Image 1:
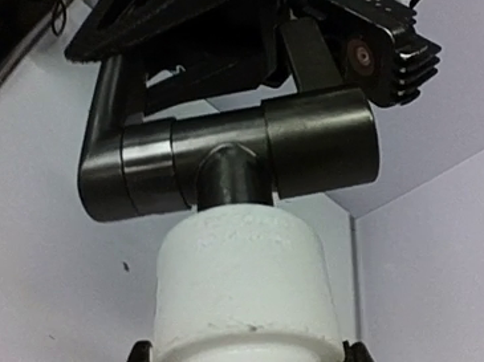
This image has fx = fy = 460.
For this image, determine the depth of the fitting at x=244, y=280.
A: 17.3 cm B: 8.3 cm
B
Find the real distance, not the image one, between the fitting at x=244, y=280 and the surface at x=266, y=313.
0.8 cm
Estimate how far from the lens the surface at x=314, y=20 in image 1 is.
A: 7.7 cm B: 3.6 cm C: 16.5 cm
C
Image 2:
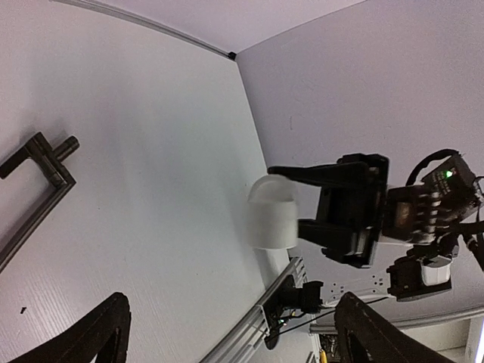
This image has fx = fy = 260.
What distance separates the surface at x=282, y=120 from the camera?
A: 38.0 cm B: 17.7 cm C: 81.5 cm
C
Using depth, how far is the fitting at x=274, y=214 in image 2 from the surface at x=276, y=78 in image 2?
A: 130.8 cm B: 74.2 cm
B
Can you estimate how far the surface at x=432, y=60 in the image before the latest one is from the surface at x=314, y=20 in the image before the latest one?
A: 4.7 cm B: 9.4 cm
A
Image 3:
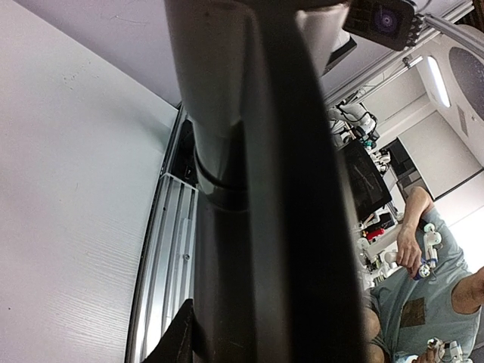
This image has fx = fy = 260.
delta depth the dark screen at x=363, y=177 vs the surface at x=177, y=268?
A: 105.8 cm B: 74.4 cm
A
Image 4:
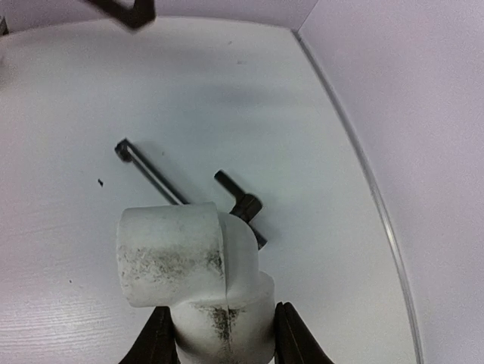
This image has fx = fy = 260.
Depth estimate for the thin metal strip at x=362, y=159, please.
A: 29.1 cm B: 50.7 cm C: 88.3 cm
B
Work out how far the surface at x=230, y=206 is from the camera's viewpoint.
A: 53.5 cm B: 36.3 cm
B
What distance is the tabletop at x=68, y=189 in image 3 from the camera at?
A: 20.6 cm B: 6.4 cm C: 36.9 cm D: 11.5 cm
C
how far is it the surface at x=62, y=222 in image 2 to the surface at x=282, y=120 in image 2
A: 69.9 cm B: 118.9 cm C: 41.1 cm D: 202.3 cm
A
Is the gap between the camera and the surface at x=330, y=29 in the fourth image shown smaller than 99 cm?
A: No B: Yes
B
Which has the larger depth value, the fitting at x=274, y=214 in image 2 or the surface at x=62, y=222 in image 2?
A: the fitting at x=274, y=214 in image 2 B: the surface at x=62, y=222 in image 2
B
